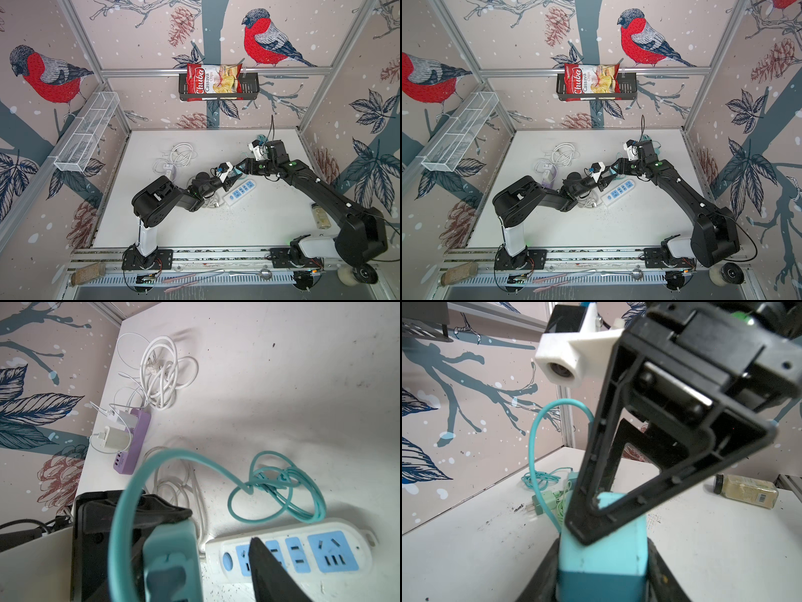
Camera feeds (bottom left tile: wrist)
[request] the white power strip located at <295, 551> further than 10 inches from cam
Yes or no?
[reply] no
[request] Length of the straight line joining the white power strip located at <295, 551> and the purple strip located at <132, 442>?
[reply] 14.9 inches
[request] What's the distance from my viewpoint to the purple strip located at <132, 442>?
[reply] 16.5 inches
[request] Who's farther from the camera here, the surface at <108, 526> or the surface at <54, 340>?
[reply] the surface at <54, 340>
